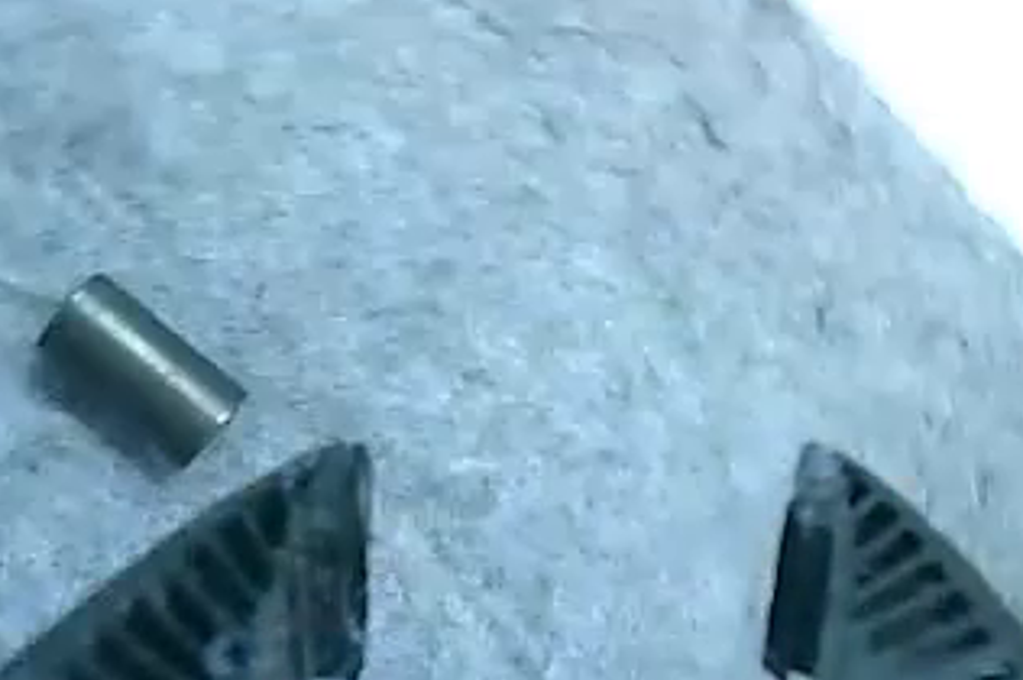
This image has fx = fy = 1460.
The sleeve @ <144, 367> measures 15 millimeters across.
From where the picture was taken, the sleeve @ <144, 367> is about 254 millimeters away.
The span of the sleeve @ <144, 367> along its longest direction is 35 millimeters.
